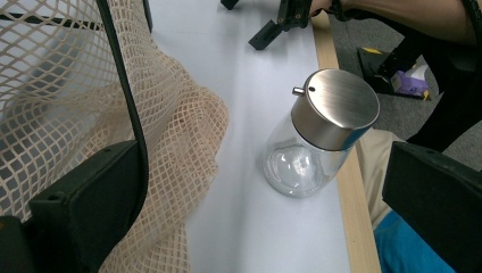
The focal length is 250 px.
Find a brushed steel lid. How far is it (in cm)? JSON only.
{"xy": [335, 110], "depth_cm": 15.0}
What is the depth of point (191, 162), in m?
0.23
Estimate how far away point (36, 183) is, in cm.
21.0
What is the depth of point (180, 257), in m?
0.19
